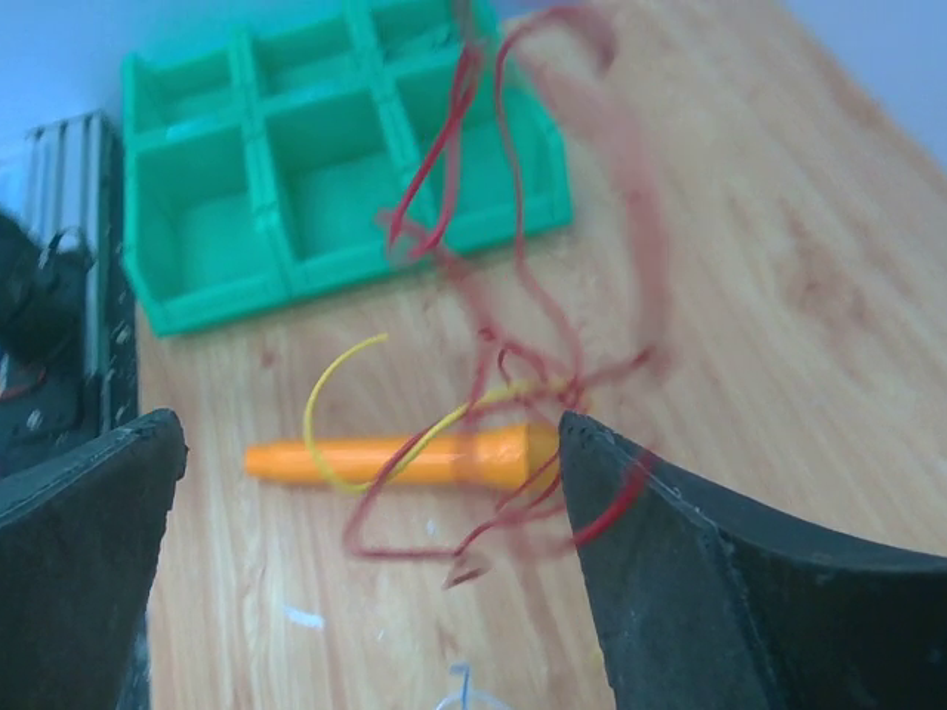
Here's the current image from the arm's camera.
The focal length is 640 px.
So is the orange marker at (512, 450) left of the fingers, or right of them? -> right
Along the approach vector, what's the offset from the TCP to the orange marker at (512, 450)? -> roughly 13.7 centimeters
